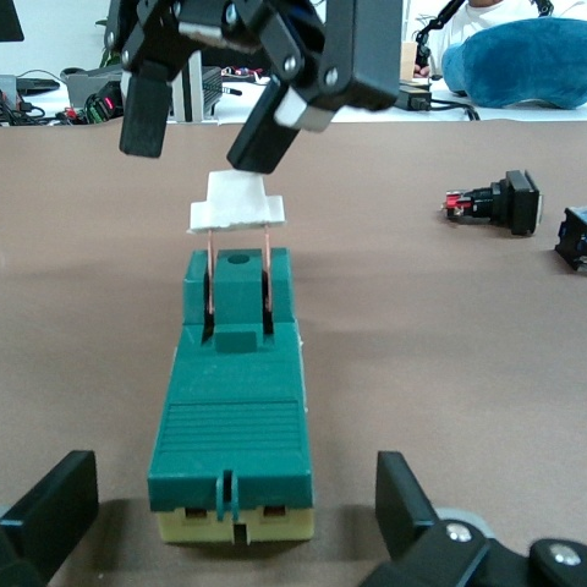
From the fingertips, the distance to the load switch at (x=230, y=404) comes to 4 cm.
